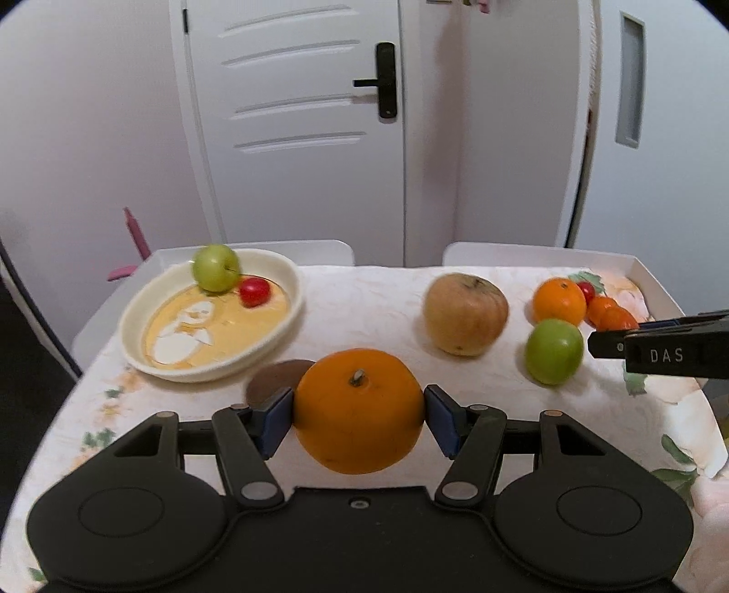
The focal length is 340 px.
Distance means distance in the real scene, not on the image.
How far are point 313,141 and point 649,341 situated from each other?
1.219 meters

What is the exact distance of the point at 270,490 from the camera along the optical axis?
6.1cm

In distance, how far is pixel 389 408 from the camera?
12.7cm

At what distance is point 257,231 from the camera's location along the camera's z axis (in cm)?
136.2

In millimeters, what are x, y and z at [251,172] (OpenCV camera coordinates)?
(-426, -555, 1197)

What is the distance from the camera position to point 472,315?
0.250 metres

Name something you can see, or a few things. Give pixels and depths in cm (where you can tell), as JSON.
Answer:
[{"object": "red cherry tomato", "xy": [254, 291], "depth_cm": 34.0}, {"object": "white door", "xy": [295, 114], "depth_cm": 104.7}, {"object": "brown kiwi", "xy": [274, 380]}, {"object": "cream oval dish", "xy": [137, 346], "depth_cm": 29.2}, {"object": "small green apple", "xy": [216, 268], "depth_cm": 34.7}, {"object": "green fruit", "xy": [554, 351], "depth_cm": 23.8}]

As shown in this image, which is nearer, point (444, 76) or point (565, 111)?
point (565, 111)

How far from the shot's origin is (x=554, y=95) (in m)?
0.355

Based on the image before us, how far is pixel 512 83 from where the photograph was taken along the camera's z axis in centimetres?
49.6

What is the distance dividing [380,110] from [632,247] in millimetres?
913

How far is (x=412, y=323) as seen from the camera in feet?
1.069

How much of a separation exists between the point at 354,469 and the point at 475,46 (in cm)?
100.0

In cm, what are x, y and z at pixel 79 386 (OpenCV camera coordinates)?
(-28.6, 7.2, 25.3)

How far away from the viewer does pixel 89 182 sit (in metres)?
0.658

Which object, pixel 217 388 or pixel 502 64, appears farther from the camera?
pixel 502 64

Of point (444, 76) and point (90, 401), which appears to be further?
point (444, 76)

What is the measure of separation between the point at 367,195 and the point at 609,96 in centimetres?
100.5
